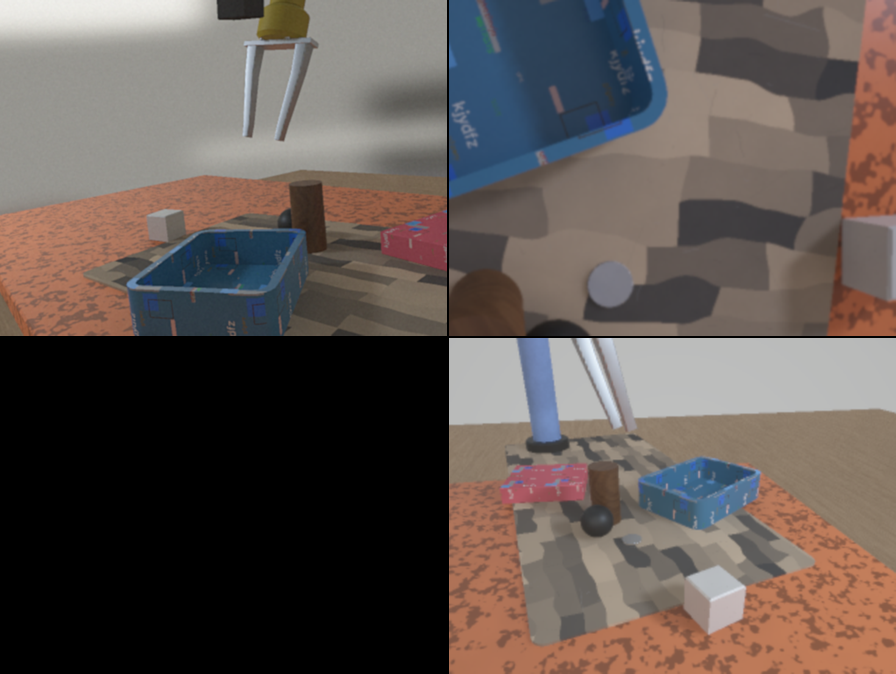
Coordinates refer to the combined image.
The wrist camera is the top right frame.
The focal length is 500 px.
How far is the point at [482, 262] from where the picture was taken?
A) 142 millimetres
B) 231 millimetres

B) 231 millimetres

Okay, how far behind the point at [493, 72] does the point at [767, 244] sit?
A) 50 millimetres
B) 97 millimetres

A) 50 millimetres

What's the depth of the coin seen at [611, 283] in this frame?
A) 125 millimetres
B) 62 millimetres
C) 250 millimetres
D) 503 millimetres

C) 250 millimetres

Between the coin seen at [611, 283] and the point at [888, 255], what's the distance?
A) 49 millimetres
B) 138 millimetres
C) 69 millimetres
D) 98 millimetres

B) 138 millimetres

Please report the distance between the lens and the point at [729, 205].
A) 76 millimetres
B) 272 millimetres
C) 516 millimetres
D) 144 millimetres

B) 272 millimetres

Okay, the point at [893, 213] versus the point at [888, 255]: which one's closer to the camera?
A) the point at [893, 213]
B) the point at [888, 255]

B) the point at [888, 255]

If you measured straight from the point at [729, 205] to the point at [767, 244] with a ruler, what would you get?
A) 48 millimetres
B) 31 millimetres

B) 31 millimetres

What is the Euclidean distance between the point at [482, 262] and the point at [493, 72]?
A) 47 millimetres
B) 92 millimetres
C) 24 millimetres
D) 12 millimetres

B) 92 millimetres

